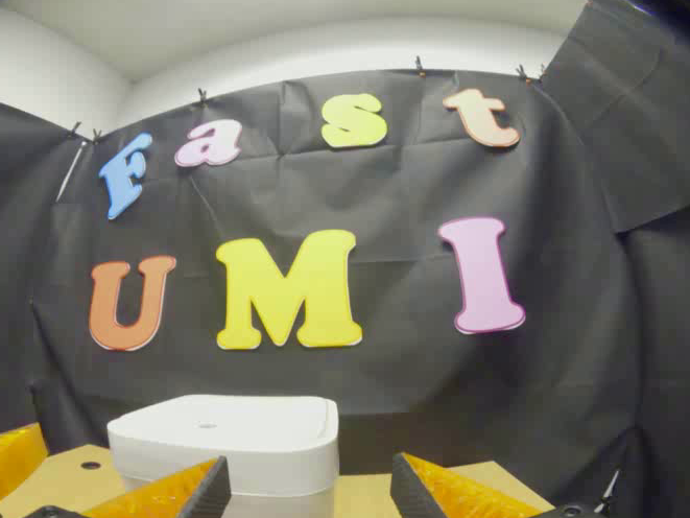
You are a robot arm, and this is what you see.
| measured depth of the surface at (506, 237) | 27.9 inches. |
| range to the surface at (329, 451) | 8.2 inches. |
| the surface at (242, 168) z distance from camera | 35.2 inches. |
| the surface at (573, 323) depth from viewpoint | 24.9 inches. |
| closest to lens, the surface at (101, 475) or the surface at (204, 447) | The surface at (204, 447). |
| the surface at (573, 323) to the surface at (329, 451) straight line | 27.4 inches. |
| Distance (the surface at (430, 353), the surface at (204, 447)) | 22.1 inches. |
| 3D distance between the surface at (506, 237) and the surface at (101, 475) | 45.1 inches. |
